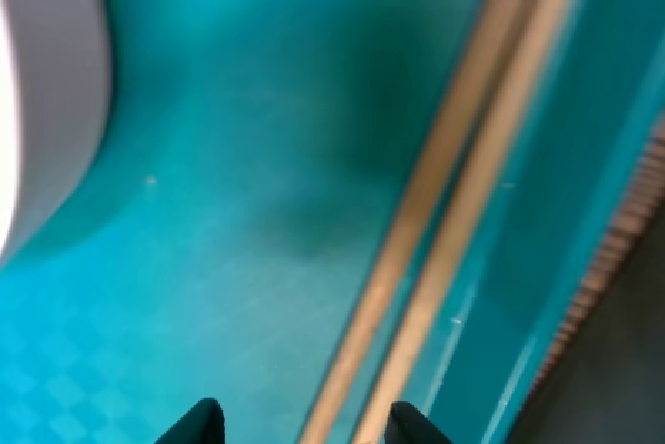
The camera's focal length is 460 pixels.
Relative to the gripper's current aim, how far over and up or down is the small pinkish bowl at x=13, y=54?
Answer:
Left by 4.0 cm, up by 7.0 cm.
How far is the small pinkish bowl from me, looking through this camera?
Answer:
6.4 cm.
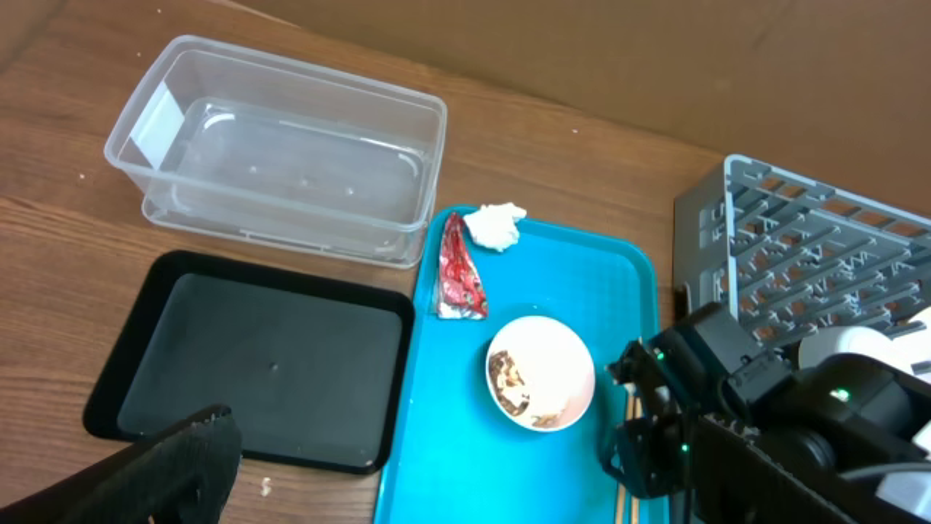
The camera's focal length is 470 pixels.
How far is the small pinkish bowl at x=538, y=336 from me, looking through this camera?
Answer:
53.2 cm.
